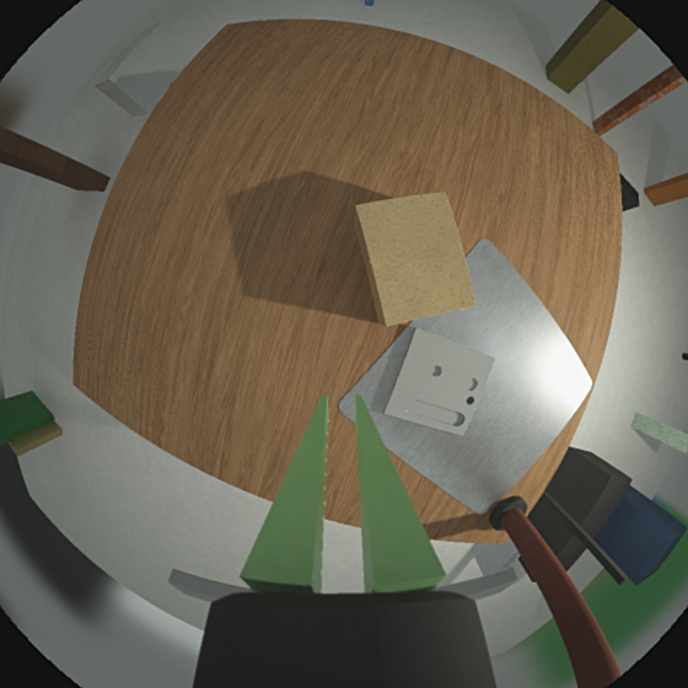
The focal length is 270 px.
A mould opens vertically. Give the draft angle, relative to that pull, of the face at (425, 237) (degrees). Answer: Around 90 degrees
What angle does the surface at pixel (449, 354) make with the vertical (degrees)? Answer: Around 90 degrees
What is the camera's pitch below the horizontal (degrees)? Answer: Around 83 degrees
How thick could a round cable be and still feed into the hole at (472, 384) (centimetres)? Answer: Around 2 cm
